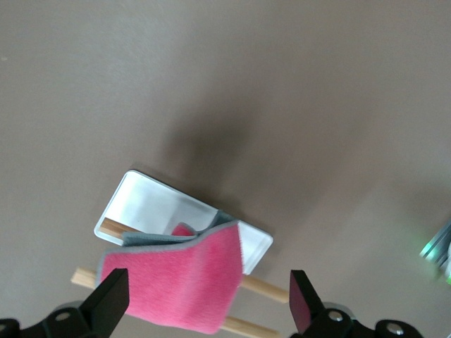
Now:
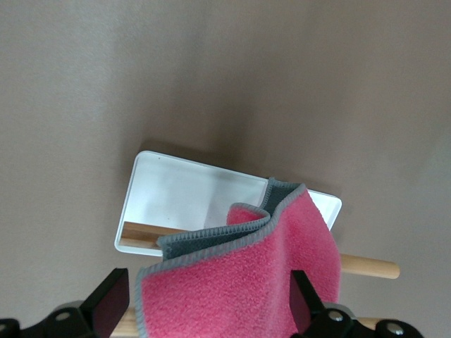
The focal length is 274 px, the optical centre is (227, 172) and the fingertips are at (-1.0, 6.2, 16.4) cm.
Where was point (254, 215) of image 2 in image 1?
[188, 233]
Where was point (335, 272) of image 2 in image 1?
[234, 284]
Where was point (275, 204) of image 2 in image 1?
[208, 229]
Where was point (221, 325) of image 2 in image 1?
[146, 295]
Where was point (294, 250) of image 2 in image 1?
[210, 262]
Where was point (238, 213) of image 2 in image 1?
[180, 228]
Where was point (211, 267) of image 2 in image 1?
[149, 257]
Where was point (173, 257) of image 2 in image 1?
[128, 246]
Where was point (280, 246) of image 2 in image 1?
[198, 256]
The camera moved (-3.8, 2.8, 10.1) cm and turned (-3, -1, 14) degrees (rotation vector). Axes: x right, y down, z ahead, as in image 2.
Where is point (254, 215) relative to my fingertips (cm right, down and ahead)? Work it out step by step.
In image 1: (188, 233)
Lens distortion: small
Without the rotation = (188, 233) rotated by (3, 1, -14) degrees = (207, 225)
Parallax in x = 207 - 254 = -47 px
Pixels from centre = 207 - 227 = -20 px
Depth = (focal length * move right - pixels from centre * move ahead) / parallax = (274 * (-3.8) - (-20) * 10.1) / (-47) = (-1041.2 - (-202)) / (-47) = -839.2 / (-47) = 17.9 cm
Right of the camera = (x - centre x) * depth / focal length = (254 - 227) * 17.9 / 274 = 1.8 cm
Down from the camera = (y - centre y) * depth / focal length = (215 - 172) * 17.9 / 274 = 2.8 cm
From the fingertips = (right, down, depth) - fingertips = (1.8, 2.8, 17.9) - (-1.0, 6.2, 16.4) = (2.8, -3.4, 1.5) cm
Would the fingertips close on that exact spot? no
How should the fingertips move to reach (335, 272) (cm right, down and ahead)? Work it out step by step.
In image 1: (234, 284)
Lens distortion: small
Without the rotation = (234, 284) rotated by (3, 1, -14) degrees = (263, 262)
Parallax in x = 263 - 335 = -72 px
Pixels from centre = 263 - 227 = 36 px
Depth = (focal length * move right - pixels from centre * move ahead) / parallax = (274 * (-3.8) - 36 * 10.1) / (-72) = (-1041.2 - 363.6) / (-72) = -1404.8 / (-72) = 19.5 cm
Right of the camera = (x - centre x) * depth / focal length = (335 - 227) * 19.5 / 274 = 7.7 cm
Down from the camera = (y - centre y) * depth / focal length = (272 - 172) * 19.5 / 274 = 7.1 cm
From the fingertips = (right, down, depth) - fingertips = (7.7, 7.1, 19.5) - (-1.0, 6.2, 16.4) = (8.7, 0.9, 3.1) cm
Would the fingertips close on that exact spot? no
